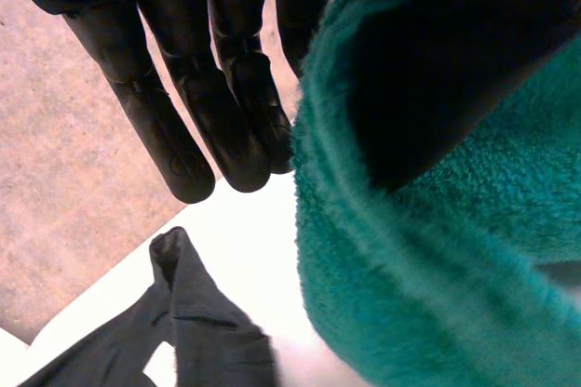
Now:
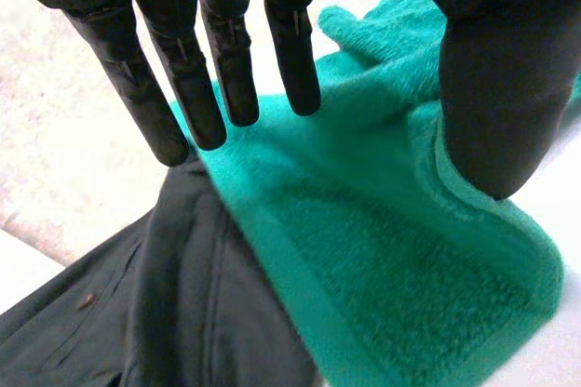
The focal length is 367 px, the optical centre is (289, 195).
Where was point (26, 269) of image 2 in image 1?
out of view
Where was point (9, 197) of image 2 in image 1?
out of view
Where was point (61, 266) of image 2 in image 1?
[8, 332]
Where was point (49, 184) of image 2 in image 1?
[10, 250]
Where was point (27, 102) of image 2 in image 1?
[3, 172]
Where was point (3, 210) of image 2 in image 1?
out of view
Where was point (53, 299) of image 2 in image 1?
out of view
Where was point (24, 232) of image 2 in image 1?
out of view
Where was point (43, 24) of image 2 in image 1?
[33, 103]
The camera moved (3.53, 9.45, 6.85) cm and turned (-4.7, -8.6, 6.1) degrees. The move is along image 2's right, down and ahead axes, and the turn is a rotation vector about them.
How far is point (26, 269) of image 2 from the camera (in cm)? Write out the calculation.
Match in image 1: out of view, so can't triangulate
Depth by eye: about 53.4 cm
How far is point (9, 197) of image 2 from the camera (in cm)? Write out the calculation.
Match in image 1: out of view, so can't triangulate
Depth by eye: about 54.8 cm
